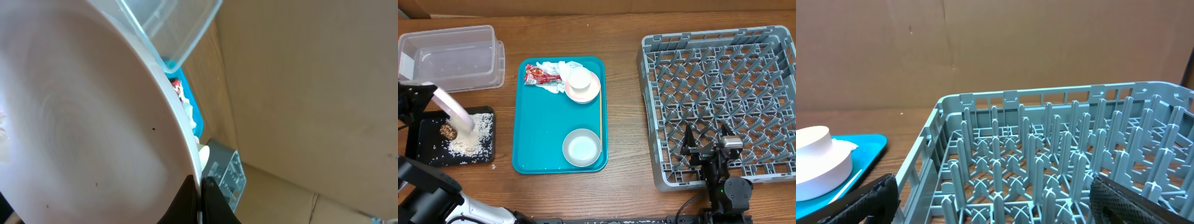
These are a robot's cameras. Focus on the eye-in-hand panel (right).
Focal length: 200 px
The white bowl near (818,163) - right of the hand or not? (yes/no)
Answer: no
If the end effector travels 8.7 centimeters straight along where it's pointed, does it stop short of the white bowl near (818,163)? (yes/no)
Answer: yes
